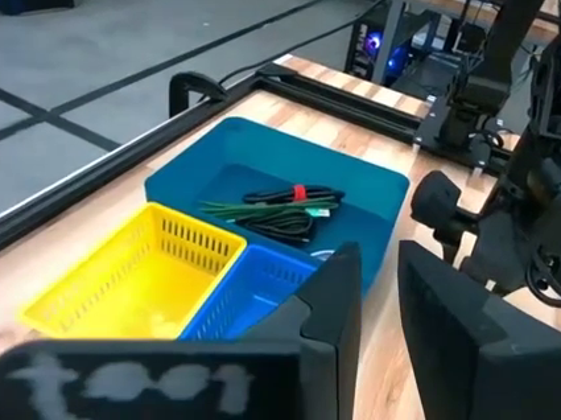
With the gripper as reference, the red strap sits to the left.
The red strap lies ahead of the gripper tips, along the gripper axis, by 401 millimeters.
